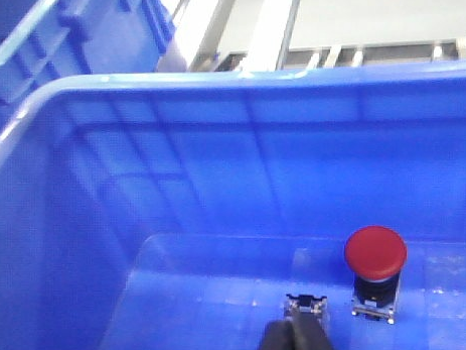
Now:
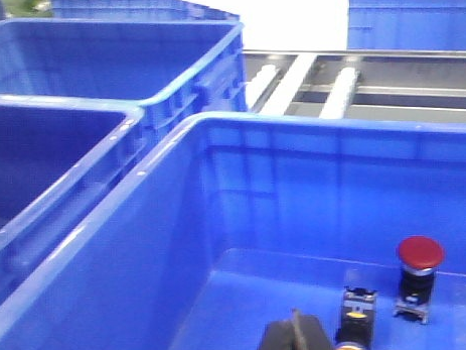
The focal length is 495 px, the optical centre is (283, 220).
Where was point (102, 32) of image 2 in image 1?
out of view
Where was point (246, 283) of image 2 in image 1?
[171, 286]
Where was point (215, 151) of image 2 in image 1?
[88, 131]
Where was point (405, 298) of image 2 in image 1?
[363, 300]
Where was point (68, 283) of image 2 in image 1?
out of view
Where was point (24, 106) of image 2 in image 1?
out of view
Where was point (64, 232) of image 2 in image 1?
out of view
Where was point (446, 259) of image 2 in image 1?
[417, 229]
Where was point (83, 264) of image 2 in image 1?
out of view
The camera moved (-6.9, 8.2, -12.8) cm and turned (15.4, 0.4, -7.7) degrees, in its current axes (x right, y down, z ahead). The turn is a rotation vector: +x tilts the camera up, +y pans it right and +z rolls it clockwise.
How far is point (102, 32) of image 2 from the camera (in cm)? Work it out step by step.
Same point in image 1: out of view, so can't triangulate
Depth by eye ≈ 78.7 cm
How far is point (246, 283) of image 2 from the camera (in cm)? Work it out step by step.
Same point in image 1: (171, 286)
Lens distortion: small
With the camera's turn undone = (171, 286) rotated by (-15.4, -0.4, 7.7) degrees = (141, 412)
Shift in y = 412 − 283 = 129 px
Pixels from centre = 412 − 220 = 192 px
Depth = (focal length × move down − pixels from centre × move ahead) ÷ shift = (495 × 8.2 − 192 × (-12.8)) ÷ 129 = (4059 − (-2457.6)) ÷ 129 = 6516.6 ÷ 129 = 50.5 cm
